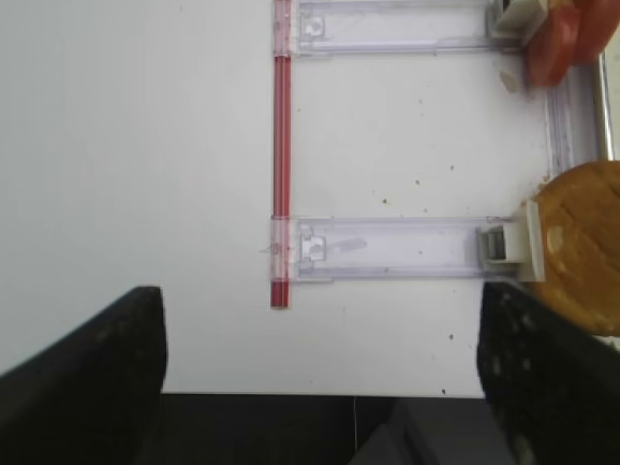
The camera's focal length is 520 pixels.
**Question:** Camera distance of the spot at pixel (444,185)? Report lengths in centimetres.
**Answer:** 31.3

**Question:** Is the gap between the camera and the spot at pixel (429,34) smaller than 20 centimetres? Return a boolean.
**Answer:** False

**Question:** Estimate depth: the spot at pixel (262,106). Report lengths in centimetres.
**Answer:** 32.2

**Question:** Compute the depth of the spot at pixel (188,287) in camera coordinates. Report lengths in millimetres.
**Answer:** 315

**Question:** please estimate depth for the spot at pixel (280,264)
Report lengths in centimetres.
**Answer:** 31.1

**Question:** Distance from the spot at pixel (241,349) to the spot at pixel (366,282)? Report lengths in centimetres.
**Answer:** 8.2

